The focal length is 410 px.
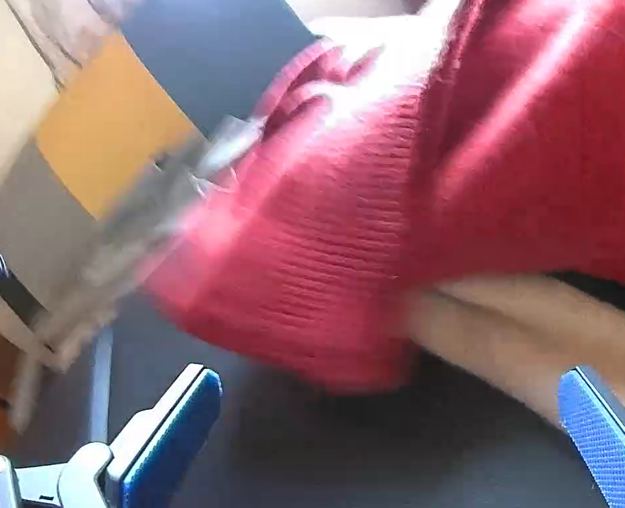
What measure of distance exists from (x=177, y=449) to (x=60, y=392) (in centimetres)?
62.5

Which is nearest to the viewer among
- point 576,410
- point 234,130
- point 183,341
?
point 576,410

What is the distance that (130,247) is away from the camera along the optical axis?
858 mm

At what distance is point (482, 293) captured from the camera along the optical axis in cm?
17.2

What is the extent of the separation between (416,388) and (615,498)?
0.468ft

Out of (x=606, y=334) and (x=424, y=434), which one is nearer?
(x=606, y=334)

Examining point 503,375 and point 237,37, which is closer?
point 503,375

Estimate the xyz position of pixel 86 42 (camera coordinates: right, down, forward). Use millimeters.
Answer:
(-678, -582, 933)

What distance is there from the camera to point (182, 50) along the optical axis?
3.049ft

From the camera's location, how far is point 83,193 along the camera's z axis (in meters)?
1.003

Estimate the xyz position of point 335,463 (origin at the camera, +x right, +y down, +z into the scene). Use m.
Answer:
(0.008, 0.114, 0.203)

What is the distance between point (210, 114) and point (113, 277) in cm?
46.4

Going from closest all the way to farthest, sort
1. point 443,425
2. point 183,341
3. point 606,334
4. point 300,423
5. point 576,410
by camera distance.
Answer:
point 576,410
point 606,334
point 443,425
point 300,423
point 183,341

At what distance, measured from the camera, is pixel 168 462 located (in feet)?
0.276

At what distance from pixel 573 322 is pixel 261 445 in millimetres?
199

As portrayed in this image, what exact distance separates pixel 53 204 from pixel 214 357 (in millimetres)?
967

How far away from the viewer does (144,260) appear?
2.778ft

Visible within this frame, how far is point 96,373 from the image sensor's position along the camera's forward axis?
48.3 cm

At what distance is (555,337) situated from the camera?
149 millimetres

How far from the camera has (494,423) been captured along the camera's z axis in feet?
0.532

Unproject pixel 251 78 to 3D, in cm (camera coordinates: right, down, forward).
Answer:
(-17.0, -44.1, 97.4)

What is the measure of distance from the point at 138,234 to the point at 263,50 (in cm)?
54.6

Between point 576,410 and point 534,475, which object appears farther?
point 534,475
